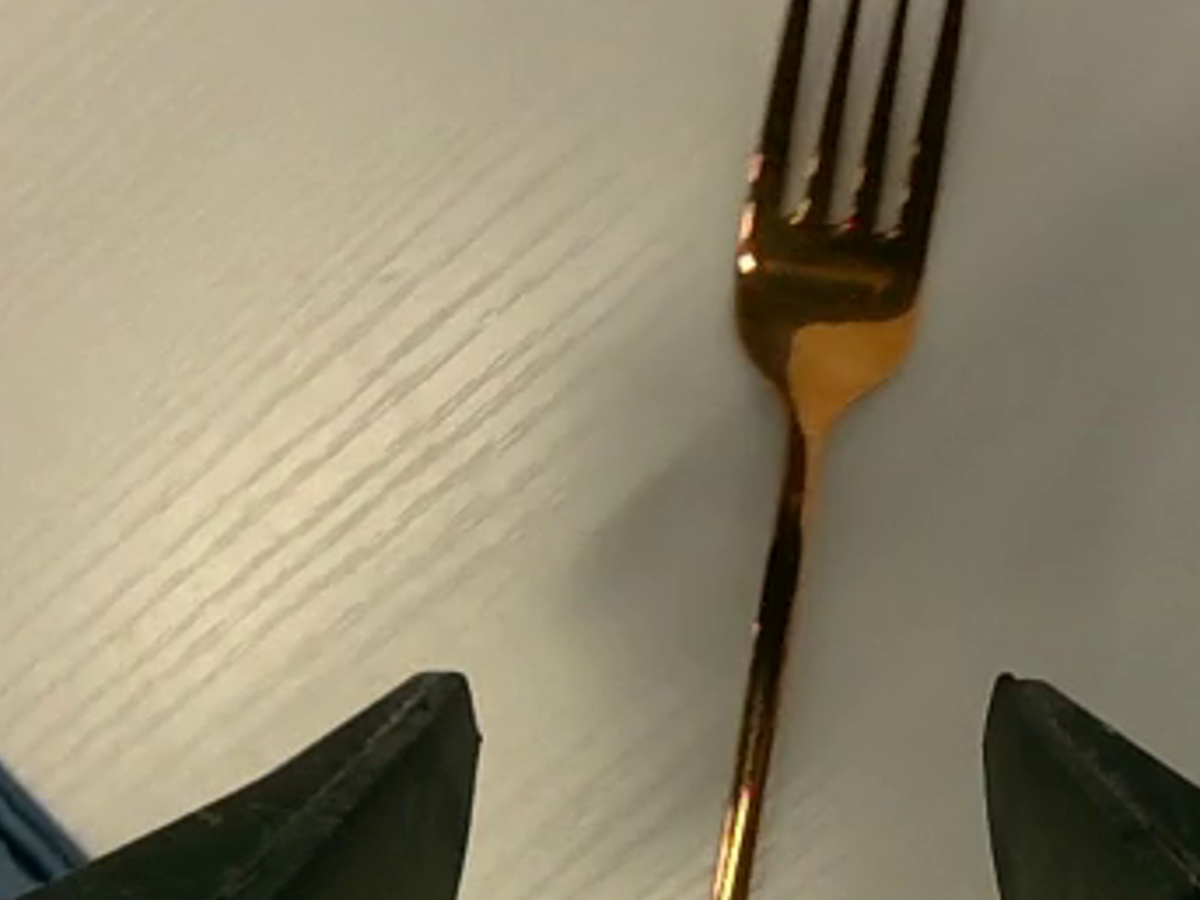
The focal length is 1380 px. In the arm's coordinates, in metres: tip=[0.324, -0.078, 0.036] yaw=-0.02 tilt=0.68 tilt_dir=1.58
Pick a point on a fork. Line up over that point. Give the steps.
Fork: at (823, 281)
Spot straight below the gripper: (735, 623)
Gap right in the picture ≈ 0.012 m
Gap up in the picture ≈ 0.045 m
Picture right, in the arm's axes = (cos(yaw), sin(yaw)) = (cos(-0.02), sin(-0.02)) = (1.000, -0.020)
Picture up, in the arm's axes = (-sin(yaw), cos(yaw)) = (0.020, 1.000)
Move = gap right × picture right + gap up × picture up = 0.012 × (1.000, -0.020) + 0.045 × (0.020, 1.000) = (0.013, 0.045) m
Target = tip + move = (0.324, -0.078) + (0.013, 0.045) = (0.337, -0.033) m
Length of the move = √(0.013² + 0.045²) = 0.047 m
Lined up to begin with (within 0.02 m)? 0.047 ≥ 0.02, so no
